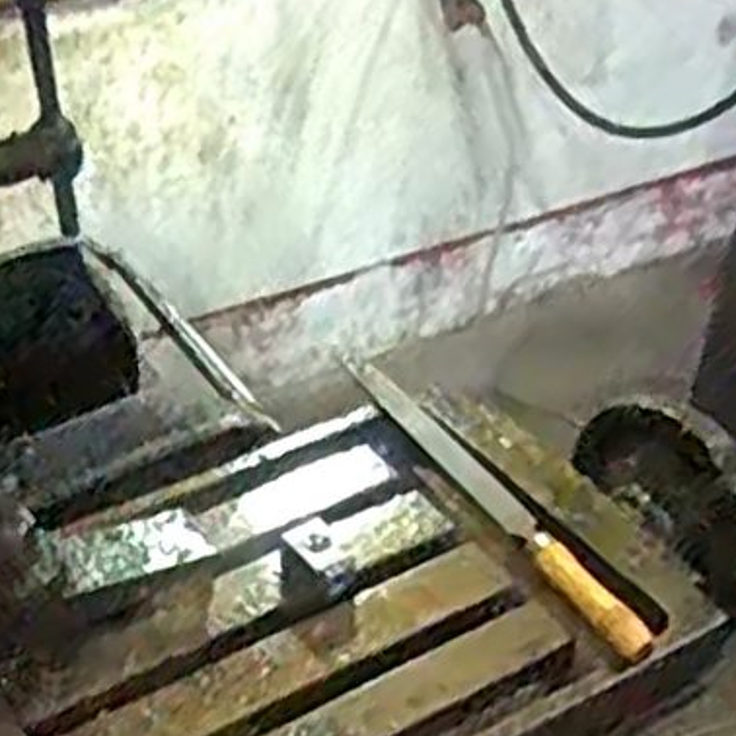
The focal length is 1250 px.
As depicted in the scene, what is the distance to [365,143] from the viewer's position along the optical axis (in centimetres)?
212.2

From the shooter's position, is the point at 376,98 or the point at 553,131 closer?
the point at 376,98

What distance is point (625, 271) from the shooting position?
2.722 metres

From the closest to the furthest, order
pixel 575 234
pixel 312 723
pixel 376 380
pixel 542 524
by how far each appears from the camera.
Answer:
pixel 312 723, pixel 542 524, pixel 376 380, pixel 575 234

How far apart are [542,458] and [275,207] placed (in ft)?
4.481

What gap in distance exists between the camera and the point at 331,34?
6.497 feet

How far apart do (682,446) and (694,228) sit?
2152 mm

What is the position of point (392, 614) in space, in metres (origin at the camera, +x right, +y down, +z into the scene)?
(0.013, 0.123, 0.621)

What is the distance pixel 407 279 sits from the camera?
236.2 centimetres

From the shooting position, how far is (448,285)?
240.9 centimetres

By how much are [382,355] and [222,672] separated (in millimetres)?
1810

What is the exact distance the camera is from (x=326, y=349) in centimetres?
226.4

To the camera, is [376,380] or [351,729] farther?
[376,380]

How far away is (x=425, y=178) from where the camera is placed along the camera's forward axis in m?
2.252

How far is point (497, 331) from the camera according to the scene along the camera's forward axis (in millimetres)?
2505

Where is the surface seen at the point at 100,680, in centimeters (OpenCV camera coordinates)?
(-12.5, 14.5, 56.7)

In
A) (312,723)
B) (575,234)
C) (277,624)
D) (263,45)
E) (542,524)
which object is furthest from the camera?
(575,234)

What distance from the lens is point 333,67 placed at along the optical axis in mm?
2014

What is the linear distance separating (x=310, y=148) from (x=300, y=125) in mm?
46

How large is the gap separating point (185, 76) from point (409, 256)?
2.066 ft

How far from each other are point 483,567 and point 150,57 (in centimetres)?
132.6

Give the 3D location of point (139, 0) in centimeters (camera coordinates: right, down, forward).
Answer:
(-31.5, -50.1, 176.4)
